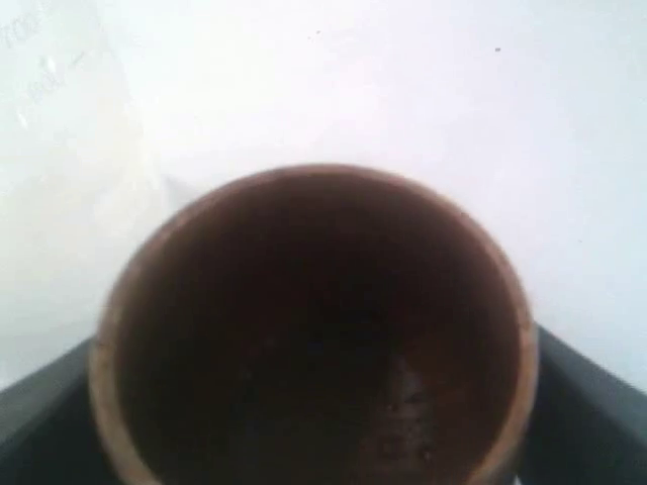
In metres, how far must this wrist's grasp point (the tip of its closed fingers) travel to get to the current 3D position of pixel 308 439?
0.027

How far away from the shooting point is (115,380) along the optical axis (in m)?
0.081

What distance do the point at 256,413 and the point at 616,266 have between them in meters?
0.127

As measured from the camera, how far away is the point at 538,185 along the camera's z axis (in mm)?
198

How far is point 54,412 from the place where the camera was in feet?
0.233

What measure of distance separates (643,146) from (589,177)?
3.3cm

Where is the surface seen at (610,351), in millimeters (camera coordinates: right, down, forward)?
(85, 39, 148)

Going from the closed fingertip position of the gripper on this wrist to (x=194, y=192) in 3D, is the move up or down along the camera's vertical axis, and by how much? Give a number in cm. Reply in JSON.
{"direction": "up", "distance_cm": 4.5}

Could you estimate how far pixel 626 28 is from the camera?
27.7cm

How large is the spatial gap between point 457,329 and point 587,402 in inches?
1.73

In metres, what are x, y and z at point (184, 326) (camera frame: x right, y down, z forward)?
(-0.030, 0.023, 0.110)

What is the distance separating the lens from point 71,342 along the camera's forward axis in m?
0.160

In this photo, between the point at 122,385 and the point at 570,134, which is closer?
the point at 122,385

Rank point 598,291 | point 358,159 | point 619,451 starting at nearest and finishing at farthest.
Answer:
point 619,451 < point 598,291 < point 358,159

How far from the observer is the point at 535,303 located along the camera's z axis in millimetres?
161

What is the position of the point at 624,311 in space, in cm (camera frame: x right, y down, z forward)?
(9.4, 2.8, 15.7)

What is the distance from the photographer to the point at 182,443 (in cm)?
10.9

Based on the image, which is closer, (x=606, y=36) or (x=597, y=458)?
(x=597, y=458)

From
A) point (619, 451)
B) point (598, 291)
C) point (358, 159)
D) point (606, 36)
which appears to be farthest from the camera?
point (606, 36)

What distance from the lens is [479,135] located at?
0.219 metres

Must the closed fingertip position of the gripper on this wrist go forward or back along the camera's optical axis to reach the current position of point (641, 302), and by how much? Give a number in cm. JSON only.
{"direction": "forward", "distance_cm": 3.8}

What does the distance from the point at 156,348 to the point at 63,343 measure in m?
0.084

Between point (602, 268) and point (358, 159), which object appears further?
point (358, 159)

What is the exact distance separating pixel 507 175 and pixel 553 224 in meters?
0.029

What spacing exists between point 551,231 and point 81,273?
6.55 inches

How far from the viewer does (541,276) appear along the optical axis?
0.168 metres

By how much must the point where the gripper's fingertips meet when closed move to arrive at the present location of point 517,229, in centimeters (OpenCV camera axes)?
(6.9, -3.0, 6.2)
